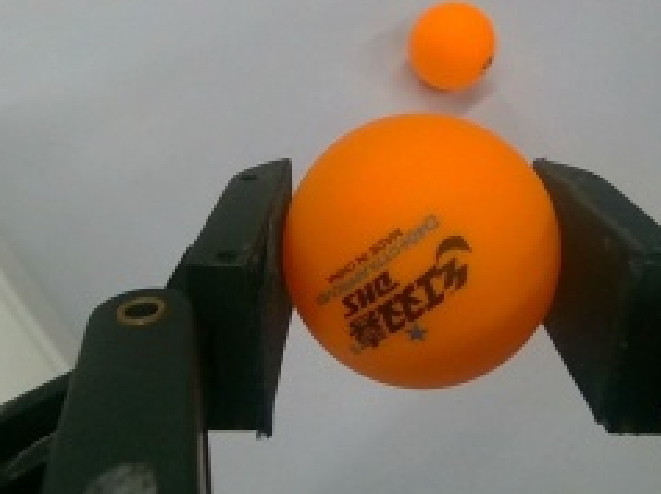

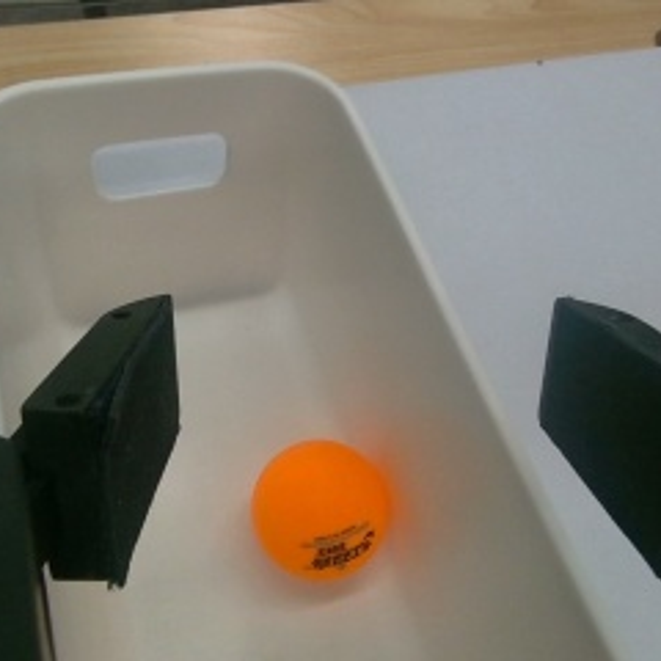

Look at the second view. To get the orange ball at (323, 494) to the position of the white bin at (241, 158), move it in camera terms 3 centimetres to the left, 10 centimetres up and 1 centimetre forward.
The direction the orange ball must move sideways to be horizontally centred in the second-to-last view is left.
